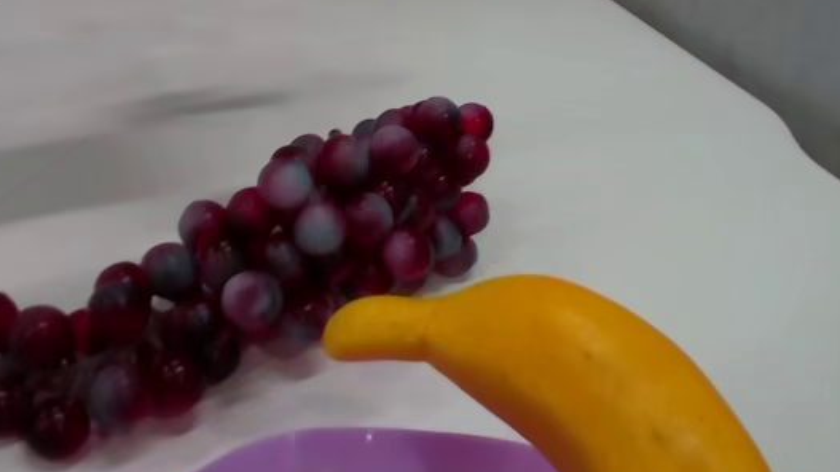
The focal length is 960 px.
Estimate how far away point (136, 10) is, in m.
0.529
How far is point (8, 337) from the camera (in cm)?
30.9
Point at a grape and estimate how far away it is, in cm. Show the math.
Position in the image: (252, 297)
Edges: (222, 301), (282, 301)
Span in the image = 282 − 222 = 60 px
Physical span ≈ 1.9 cm
Depth = focal length × physical span / span in the image = 960 × 1.9 / 60 = 30.4 cm
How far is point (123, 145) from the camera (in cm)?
42.9
